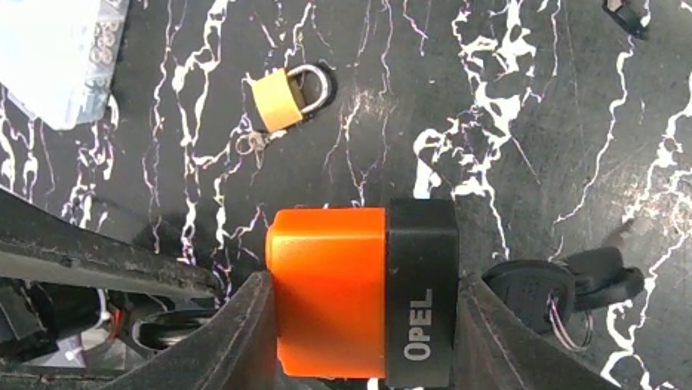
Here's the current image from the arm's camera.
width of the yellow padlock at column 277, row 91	3.6cm
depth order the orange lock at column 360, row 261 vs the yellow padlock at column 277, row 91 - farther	The yellow padlock
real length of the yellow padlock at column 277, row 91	5.4cm
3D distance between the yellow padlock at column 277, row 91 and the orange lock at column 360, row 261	30.9cm
